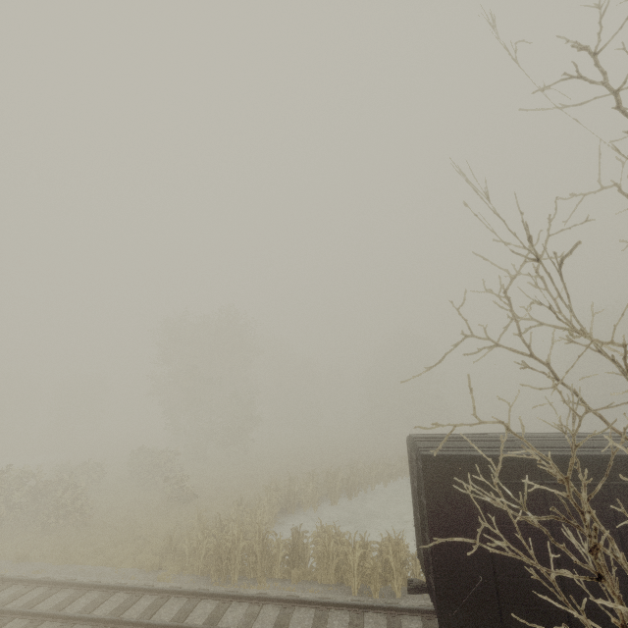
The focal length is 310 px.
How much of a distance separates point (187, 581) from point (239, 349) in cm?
2567

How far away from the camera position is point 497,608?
6.84m

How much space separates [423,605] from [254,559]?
238 inches

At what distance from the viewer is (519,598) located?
682 cm

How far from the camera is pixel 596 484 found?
278 inches

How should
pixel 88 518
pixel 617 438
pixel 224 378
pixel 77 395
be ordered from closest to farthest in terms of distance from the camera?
1. pixel 617 438
2. pixel 88 518
3. pixel 224 378
4. pixel 77 395

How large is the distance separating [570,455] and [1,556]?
21946 millimetres

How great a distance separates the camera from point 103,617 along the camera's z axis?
9070 mm

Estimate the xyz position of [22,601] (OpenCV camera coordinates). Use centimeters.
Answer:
(-957, 944, 1029)

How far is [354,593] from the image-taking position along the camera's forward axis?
10422 mm

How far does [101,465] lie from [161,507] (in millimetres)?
8323

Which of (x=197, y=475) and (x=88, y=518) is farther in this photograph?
(x=197, y=475)

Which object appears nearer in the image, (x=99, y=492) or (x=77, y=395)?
(x=99, y=492)

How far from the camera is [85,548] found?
14.6 metres

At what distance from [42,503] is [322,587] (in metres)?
17.6

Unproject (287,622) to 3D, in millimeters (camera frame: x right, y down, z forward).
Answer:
(-740, 8784, 8938)

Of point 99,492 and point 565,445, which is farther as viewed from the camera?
point 99,492

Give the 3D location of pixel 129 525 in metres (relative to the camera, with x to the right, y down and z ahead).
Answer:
(-9.66, 11.05, 16.41)

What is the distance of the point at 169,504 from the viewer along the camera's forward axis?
2030 centimetres

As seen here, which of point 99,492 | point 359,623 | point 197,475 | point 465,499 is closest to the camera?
point 465,499
